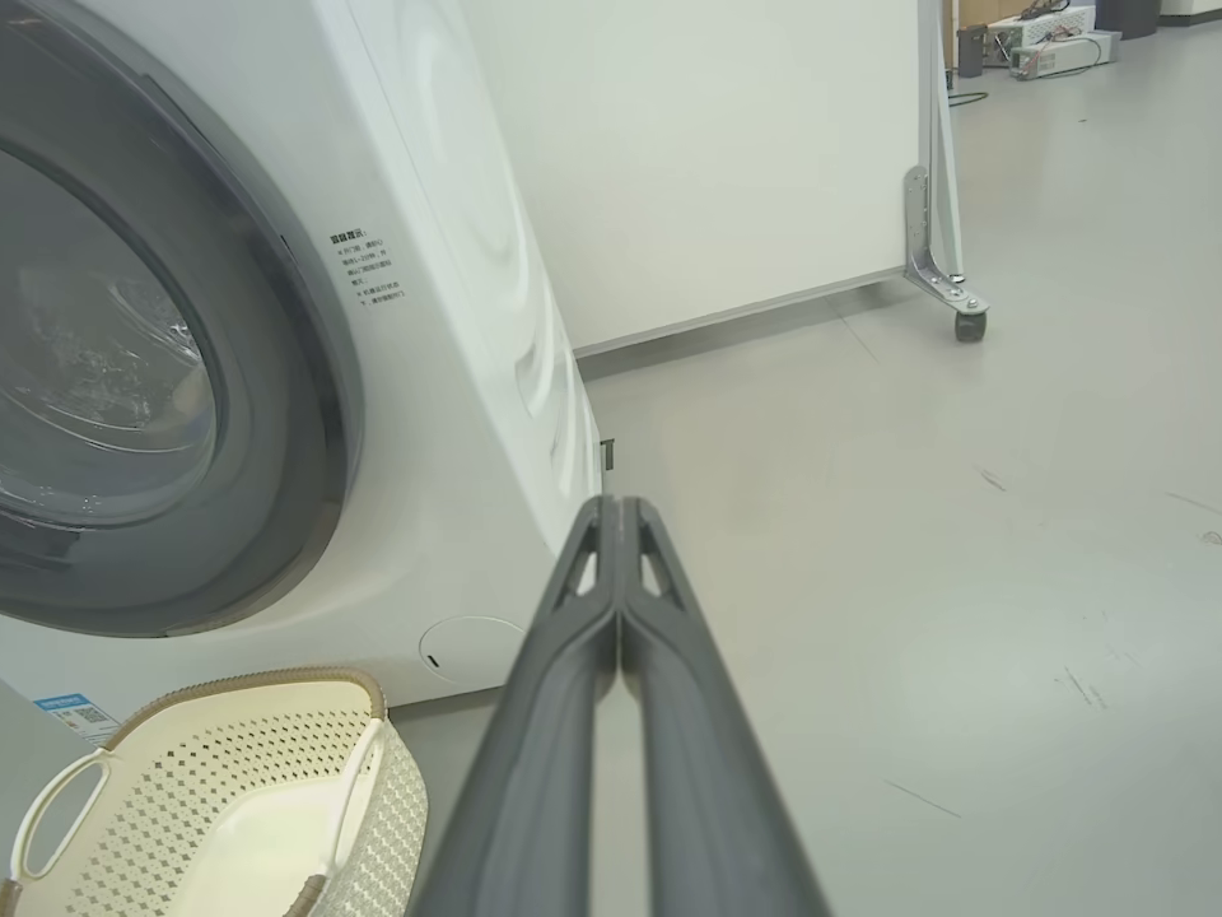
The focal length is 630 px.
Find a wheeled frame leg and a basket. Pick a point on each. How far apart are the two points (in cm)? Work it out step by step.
Wheeled frame leg: pixel (926, 275), depth: about 101.0 cm
Basket: pixel (252, 817), depth: about 60.4 cm
Difference across the image: about 110.6 cm
Depth difference = 101.0 - 60.4 = 40.6 cm
Distance = sqrt(difference across the image^2 + depth difference^2) = sqrt(110.6^2 + 40.6^2) = 117.8 cm
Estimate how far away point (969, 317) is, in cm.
91.3
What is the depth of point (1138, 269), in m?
0.998
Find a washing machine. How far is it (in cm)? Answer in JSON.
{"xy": [111, 170], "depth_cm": 32.7}
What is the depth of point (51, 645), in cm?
56.7
